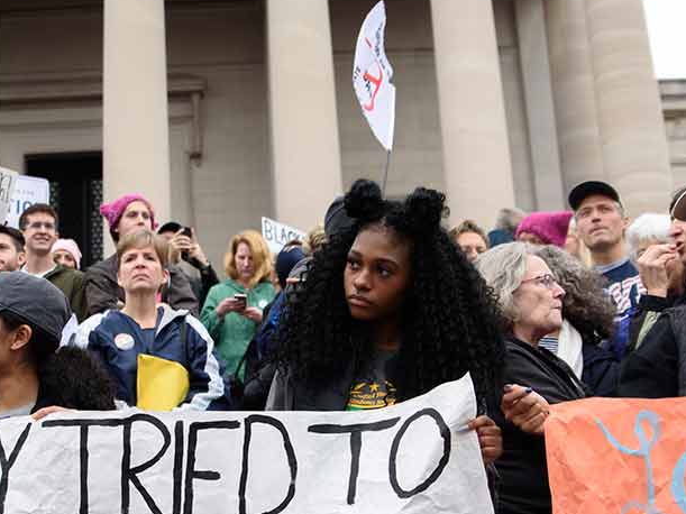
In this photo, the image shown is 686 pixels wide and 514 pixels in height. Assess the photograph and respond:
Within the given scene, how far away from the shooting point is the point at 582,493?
334cm

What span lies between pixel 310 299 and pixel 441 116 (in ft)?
44.0

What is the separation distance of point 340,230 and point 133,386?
2.10 metres

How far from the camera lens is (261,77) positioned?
21.4 metres

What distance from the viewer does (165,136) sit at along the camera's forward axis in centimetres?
1609

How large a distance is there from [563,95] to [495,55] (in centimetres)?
360

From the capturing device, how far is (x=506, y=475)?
348cm

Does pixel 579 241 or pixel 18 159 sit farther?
pixel 18 159

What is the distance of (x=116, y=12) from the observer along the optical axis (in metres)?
16.5

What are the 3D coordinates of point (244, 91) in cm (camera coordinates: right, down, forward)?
(-202, -334, 2138)

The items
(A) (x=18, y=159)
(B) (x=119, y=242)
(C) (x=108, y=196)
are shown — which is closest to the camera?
(B) (x=119, y=242)

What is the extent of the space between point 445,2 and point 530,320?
45.8ft

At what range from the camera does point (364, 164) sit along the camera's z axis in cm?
2067

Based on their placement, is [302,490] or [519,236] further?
[519,236]

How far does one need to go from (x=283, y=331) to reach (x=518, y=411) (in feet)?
3.08

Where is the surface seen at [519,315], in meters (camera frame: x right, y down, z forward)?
(0.68, 0.23, 4.11)

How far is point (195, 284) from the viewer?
8350 mm

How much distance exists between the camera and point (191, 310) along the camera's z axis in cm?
690

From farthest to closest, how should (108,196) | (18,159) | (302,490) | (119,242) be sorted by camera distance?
(18,159), (108,196), (119,242), (302,490)

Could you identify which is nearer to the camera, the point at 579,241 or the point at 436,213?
the point at 436,213

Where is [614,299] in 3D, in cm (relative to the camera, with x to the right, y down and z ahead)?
(148, 24, 584)

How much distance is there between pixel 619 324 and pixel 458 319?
2298mm

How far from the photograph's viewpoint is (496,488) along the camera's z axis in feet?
11.3
